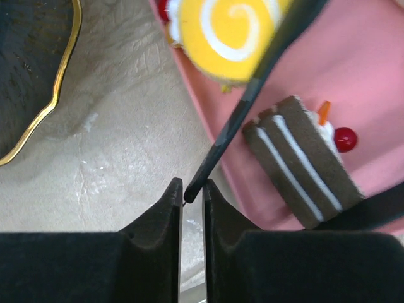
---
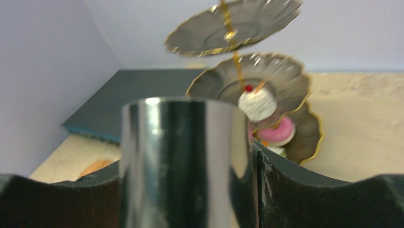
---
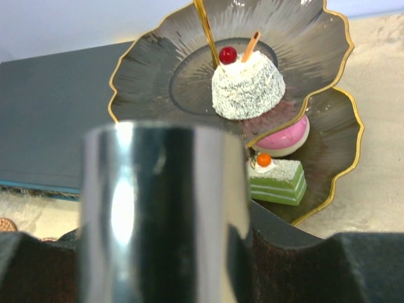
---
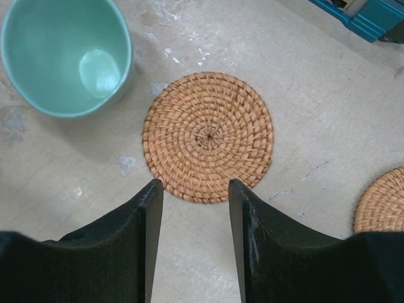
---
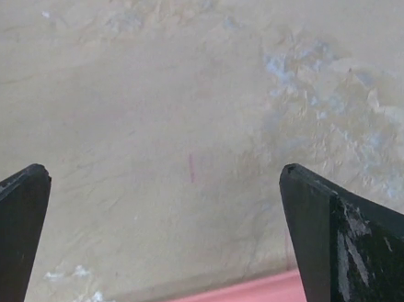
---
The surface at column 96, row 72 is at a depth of 10.4 inches.
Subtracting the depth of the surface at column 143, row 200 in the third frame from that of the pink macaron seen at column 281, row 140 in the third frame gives 9.0 inches.
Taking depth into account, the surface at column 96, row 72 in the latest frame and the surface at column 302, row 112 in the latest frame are 5.3 inches apart.
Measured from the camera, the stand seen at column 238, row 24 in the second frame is 11.4 inches away.
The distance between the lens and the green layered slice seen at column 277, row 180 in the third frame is 9.8 inches.
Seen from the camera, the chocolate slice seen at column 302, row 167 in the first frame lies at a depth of 5.8 inches.
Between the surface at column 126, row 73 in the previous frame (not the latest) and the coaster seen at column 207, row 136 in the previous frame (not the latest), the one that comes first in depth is the surface at column 126, row 73 in the previous frame (not the latest).
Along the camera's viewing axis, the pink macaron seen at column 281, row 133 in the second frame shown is 14.9 inches out.
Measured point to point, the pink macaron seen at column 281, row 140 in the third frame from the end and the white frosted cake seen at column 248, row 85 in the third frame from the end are 4.7 inches apart.
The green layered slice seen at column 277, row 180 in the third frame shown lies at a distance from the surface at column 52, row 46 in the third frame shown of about 24.6 inches.
